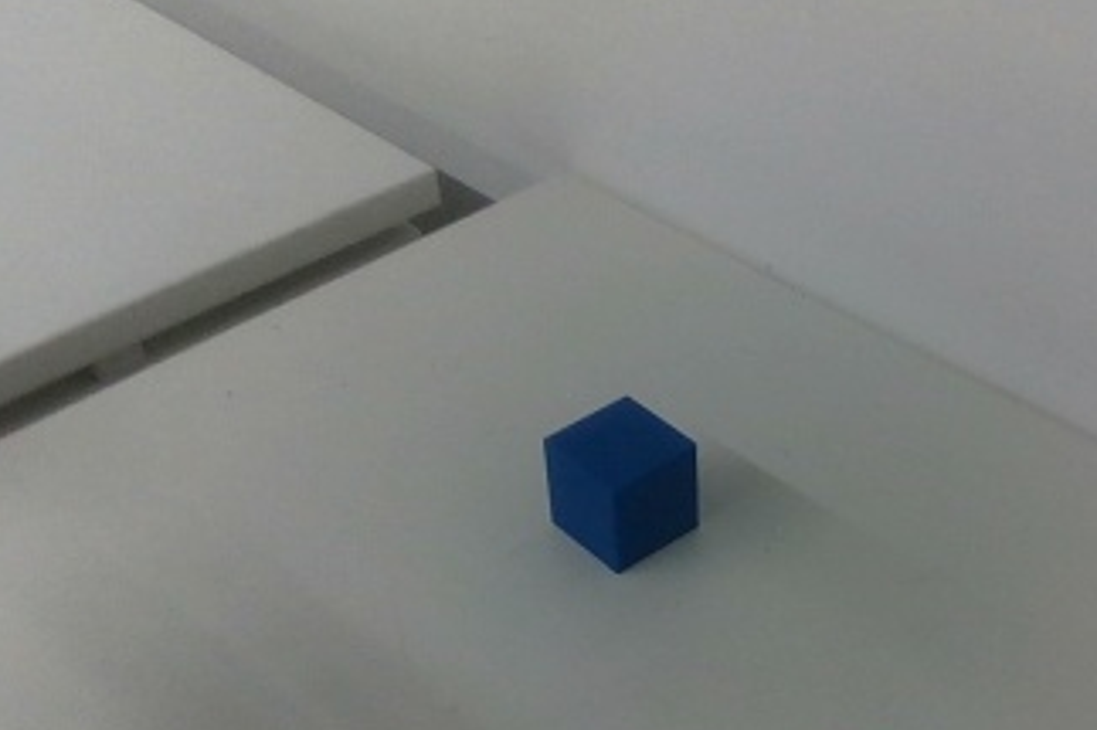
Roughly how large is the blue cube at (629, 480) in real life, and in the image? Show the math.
Physical size ≈ 7.4 cm
Opposite edges: (556, 519), (694, 446)
Size in pixels = sqrt((694 - 556)^2 + (519 - 446)^2) = 156 px
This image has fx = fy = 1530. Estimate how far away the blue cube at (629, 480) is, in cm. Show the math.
Depth = focal length * physical size / size in pixels = 1530 * 7.4 / 156 = 72.6 cm
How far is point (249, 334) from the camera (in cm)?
82.6
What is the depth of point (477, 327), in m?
0.834
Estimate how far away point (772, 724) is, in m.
0.631
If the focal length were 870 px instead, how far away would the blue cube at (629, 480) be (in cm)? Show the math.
Depth = focal length * physical size / size in pixels = 870 * 7.4 / 156 = 41.3 cm
